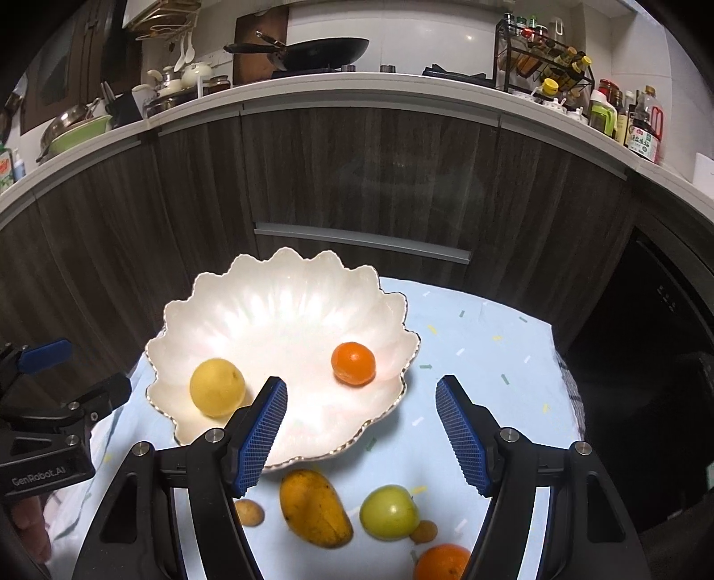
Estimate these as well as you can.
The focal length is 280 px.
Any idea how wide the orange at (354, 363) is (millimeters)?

approximately 44 millimeters

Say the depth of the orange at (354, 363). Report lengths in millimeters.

approximately 265 millimeters

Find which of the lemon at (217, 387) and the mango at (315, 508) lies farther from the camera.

the lemon

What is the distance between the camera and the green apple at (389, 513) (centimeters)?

approximately 15.7 centimeters

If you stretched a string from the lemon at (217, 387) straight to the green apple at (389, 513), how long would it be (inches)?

approximately 7.0 inches

